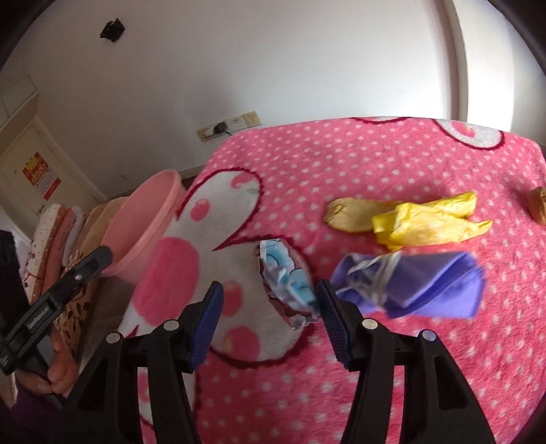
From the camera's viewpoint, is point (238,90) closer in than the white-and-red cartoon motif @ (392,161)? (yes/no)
no
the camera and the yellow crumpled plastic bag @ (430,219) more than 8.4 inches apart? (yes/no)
no
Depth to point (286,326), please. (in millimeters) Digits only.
139
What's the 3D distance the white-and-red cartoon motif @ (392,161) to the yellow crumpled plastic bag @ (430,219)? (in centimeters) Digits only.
10.4
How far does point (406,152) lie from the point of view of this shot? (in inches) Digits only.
7.0
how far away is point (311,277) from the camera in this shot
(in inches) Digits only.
6.1
